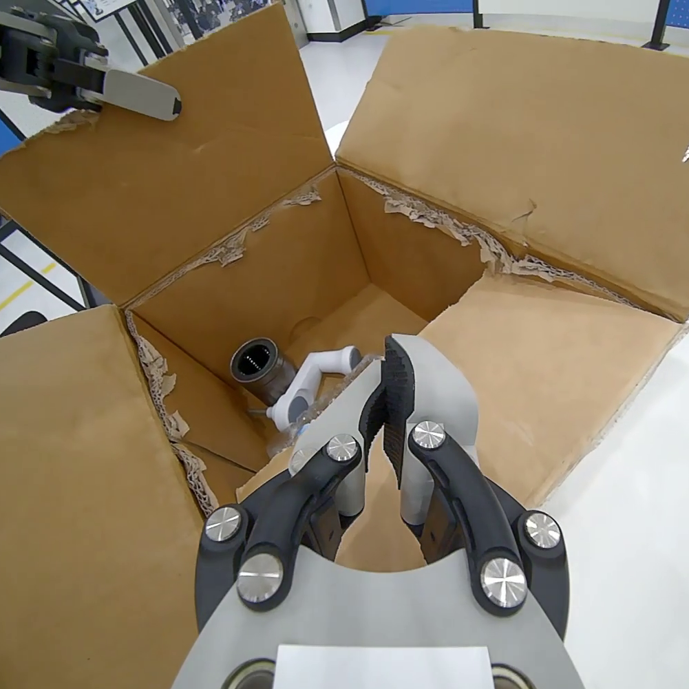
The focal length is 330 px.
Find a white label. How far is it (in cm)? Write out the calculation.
Location: (320, 685)
Edge pixels: (273, 685), (493, 685)
Apparent size = 493 - 273 = 220 px
Actual size: about 3.3 cm
Distance = focal length * actual size / apparent size = 330 * 3.3 / 220 = 5.0 cm
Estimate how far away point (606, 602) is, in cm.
22.0
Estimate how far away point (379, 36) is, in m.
3.04
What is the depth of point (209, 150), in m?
0.24
